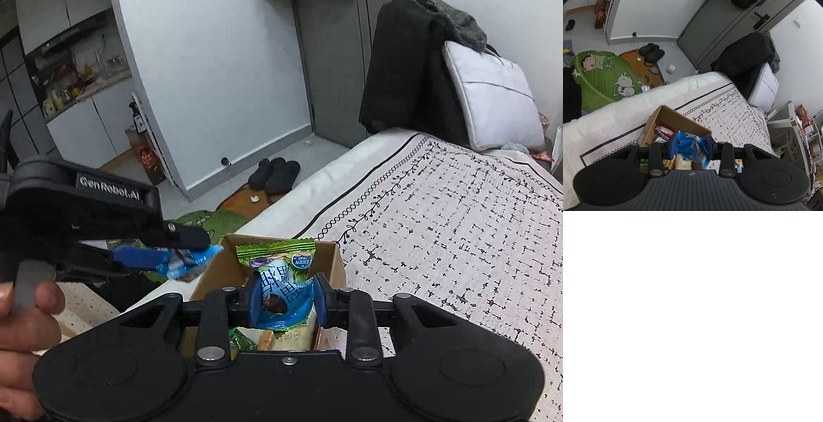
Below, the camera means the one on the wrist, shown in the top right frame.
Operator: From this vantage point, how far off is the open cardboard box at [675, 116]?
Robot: About 30.4 centimeters.
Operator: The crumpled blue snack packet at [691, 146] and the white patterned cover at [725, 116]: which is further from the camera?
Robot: The white patterned cover is further.
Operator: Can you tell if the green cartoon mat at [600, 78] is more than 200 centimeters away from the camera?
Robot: No
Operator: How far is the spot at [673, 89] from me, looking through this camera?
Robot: Around 43.8 centimeters.
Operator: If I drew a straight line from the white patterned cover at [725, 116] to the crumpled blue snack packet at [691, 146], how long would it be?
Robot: About 41.2 centimeters.
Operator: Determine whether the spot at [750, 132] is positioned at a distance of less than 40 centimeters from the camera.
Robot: No
